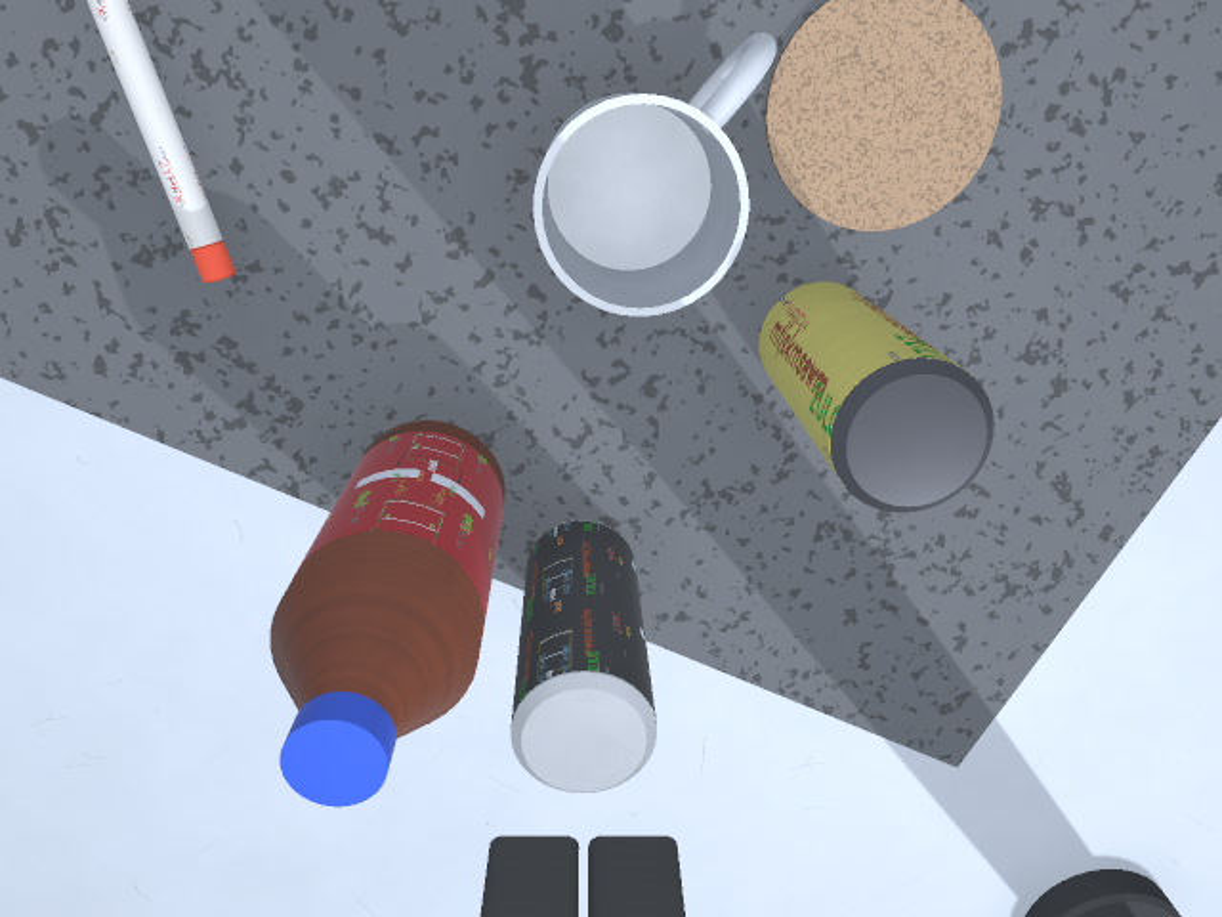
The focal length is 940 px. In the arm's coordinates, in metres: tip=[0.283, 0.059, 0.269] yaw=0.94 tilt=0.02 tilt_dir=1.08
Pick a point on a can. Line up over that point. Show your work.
Can: pixel (877, 398)
Going straight down, the gripper lands at: (575, 282)
Offset right in the image ≈ 0.094 m
Offset up in the image ≈ -0.010 m
Image right, in the arm's axes = (cos(yaw), sin(yaw)) = (cos(0.94), sin(0.94)) = (0.590, 0.808)
Image up, in the arm's axes = (-sin(yaw), cos(yaw)) = (-0.808, 0.590)
Move = offset right · image right + offset up · image up = 0.094 · (0.590, 0.808) + (-0.010) · (-0.808, 0.590) = (0.064, 0.070) m
New position = tip + move = (0.283, 0.059) + (0.064, 0.070) = (0.347, 0.129) m
Distance to move = √(0.064² + 0.070²) = 0.095 m
Lined up to begin with (within 0.02 m)? 0.095 ≥ 0.02, so no
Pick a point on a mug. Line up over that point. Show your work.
Mug: pixel (650, 191)
Going straight down, the gripper lands at: (575, 282)
Offset right in the image ≈ 0.031 m
Offset up in the image ≈ 0.039 m
Image right, in the arm's axes = (cos(yaw), sin(yaw)) = (cos(0.94), sin(0.94)) = (0.590, 0.808)
Image up, in the arm's axes = (-sin(yaw), cos(yaw)) = (-0.808, 0.590)
Move = offset right · image right + offset up · image up = 0.031 · (0.590, 0.808) + 0.039 · (-0.808, 0.590) = (-0.013, 0.048) m
New position = tip + move = (0.283, 0.059) + (-0.013, 0.048) = (0.270, 0.107) m
Distance to move = √((-0.013)² + 0.048²) = 0.050 m
Lined up to begin with (within 0.02 m)? 0.050 ≥ 0.02, so no
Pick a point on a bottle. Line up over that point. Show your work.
Bottle: pixel (388, 608)
Going straight down, the gripper lands at: (575, 282)
Offset right in the image ≈ -0.060 m
Offset up in the image ≈ -0.074 m
Image right, in the arm's axes = (cos(yaw), sin(yaw)) = (cos(0.94), sin(0.94)) = (0.590, 0.808)
Image up, in the arm's axes = (-sin(yaw), cos(yaw)) = (-0.808, 0.590)
Move = offset right · image right + offset up · image up = -0.060 · (0.590, 0.808) + (-0.074) · (-0.808, 0.590) = (0.024, -0.092) m
New position = tip + move = (0.283, 0.059) + (0.024, -0.092) = (0.307, -0.033) m
Distance to move = √(0.024² + (-0.092)²) = 0.095 m
Lined up to begin with (within 0.02 m)? 0.095 ≥ 0.02, so no
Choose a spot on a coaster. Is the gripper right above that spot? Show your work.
Coaster: pixel (883, 109)
Going straight down, the gripper lands at: (575, 282)
Offset right in the image ≈ 0.125 m
Offset up in the image ≈ 0.073 m
Image right, in the arm's axes = (cos(yaw), sin(yaw)) = (cos(0.94), sin(0.94)) = (0.590, 0.808)
Image up, in the arm's axes = (-sin(yaw), cos(yaw)) = (-0.808, 0.590)
Move = offset right · image right + offset up · image up = 0.125 · (0.590, 0.808) + 0.073 · (-0.808, 0.590) = (0.015, 0.144) m
New position = tip + move = (0.283, 0.059) + (0.015, 0.144) = (0.298, 0.203) m
Distance to move = √(0.015² + 0.144²) = 0.145 m
Lined up (within 0.02 m)? 0.145 ≥ 0.02, so no
